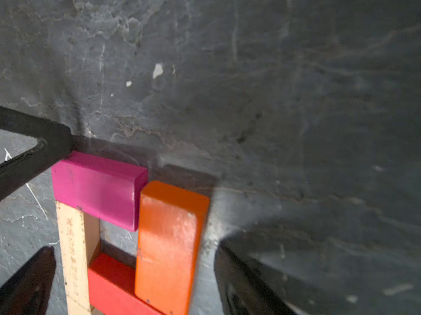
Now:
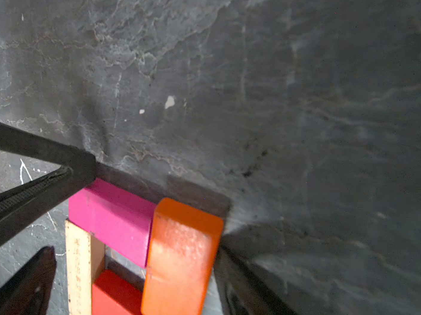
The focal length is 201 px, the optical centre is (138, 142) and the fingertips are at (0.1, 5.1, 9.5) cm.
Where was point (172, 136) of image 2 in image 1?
[161, 107]
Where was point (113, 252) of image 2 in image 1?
[107, 234]
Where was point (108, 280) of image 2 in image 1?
[103, 263]
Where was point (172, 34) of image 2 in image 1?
out of view
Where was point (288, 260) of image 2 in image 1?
[284, 224]
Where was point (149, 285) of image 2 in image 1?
[140, 267]
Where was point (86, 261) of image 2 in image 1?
[81, 241]
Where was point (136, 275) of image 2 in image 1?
[131, 256]
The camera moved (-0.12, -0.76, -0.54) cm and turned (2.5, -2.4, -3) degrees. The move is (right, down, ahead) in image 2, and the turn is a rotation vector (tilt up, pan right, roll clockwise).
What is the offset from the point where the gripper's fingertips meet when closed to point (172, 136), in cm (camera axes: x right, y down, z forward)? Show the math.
Same point in image 1: (161, 107)
Lens distortion: small, but non-square pixels can throw off triangulation
Depth by eye ≈ 9.9 cm
Right of the camera = (x - centre x) * depth / focal length = (172 - 138) * 9.9 / 201 = 1.7 cm
Down from the camera = (y - centre y) * depth / focal length = (136 - 142) * 9.9 / 201 = -0.3 cm
Offset = (right, down, depth) - fingertips = (1.7, -0.3, 9.9) - (0.1, 5.1, 9.5) = (1.6, -5.4, 0.4) cm
Is that point where the fingertips would close? no
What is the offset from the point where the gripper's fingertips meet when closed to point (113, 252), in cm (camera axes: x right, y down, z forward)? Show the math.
Same point in image 1: (107, 234)
Lens distortion: small
Without the rotation = (107, 234) rotated by (-2.5, 2.4, 3) degrees = (110, 243)
Disparity in y = 243 - 252 = -9 px, too small to triangulate
Depth by eye ≈ 13.5 cm
Right of the camera ≈ -1.6 cm
Down from the camera ≈ 6.9 cm
Offset = (right, down, depth) - fingertips = (-1.6, 6.9, 13.5) - (0.1, 5.1, 9.5) = (-1.7, 1.8, 4.0) cm
Is that point where the fingertips would close? no
